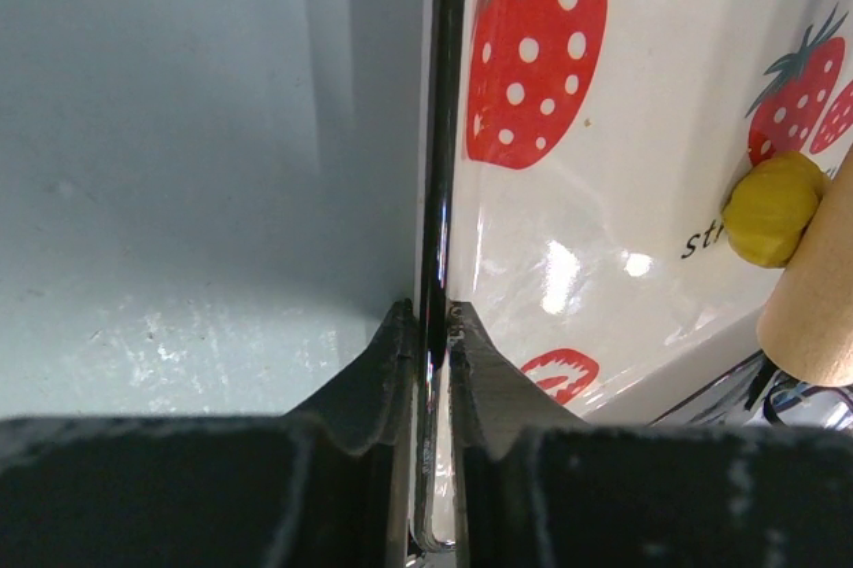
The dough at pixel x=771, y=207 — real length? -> Tip to tip, the dough at pixel x=771, y=207 measures about 1.6 in.
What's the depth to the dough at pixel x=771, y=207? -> Relative to the camera, the dough at pixel x=771, y=207 sits at a depth of 7.8 in.
